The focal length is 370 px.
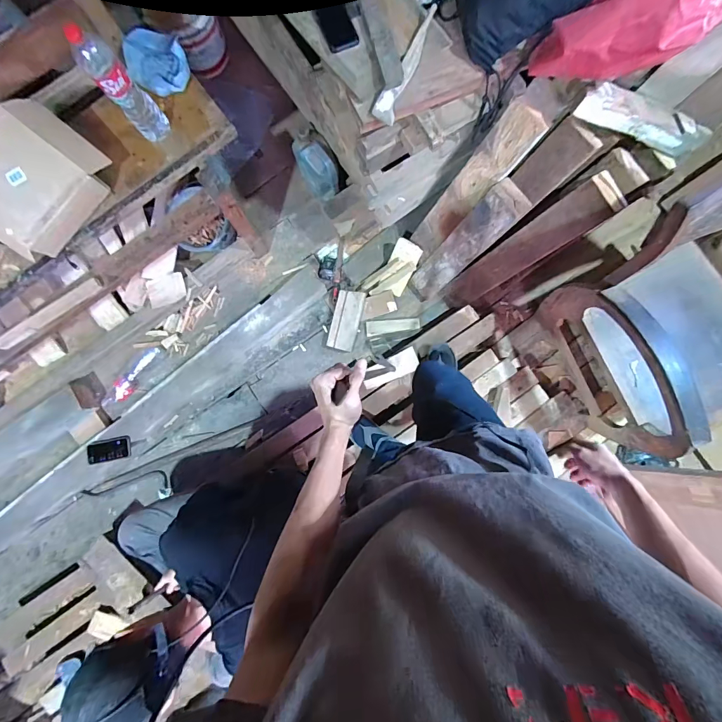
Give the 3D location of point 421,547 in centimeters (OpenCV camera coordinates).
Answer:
(4.9, 15.1, 29.7)

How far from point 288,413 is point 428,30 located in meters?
1.255

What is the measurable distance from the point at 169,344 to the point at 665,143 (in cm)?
174.6

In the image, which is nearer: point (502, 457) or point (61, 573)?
point (502, 457)

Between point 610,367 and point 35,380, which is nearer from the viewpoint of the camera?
point 610,367

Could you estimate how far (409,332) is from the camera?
1.524m

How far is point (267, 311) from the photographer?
1.453 m

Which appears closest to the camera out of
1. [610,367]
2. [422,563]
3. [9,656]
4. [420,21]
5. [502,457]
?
[422,563]

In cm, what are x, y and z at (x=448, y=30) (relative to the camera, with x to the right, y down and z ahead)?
(21.6, -81.1, 90.3)

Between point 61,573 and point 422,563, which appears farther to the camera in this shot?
point 61,573

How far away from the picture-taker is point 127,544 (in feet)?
3.929

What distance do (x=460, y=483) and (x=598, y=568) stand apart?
0.164 meters

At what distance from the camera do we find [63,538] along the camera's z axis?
1493 millimetres

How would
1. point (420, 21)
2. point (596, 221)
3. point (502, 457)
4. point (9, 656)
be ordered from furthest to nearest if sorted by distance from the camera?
point (9, 656) > point (596, 221) > point (420, 21) > point (502, 457)

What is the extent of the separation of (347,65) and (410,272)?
74.5cm

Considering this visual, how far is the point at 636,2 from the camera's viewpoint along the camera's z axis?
2.304 ft

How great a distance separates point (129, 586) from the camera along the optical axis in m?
1.306

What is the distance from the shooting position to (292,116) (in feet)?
5.136

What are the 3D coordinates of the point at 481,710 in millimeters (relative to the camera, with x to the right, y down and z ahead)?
(56, 163, 171)

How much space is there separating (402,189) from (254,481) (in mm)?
1025

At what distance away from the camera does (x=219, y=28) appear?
140.2 centimetres

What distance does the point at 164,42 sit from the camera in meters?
1.069

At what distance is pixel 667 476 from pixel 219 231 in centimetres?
176.7
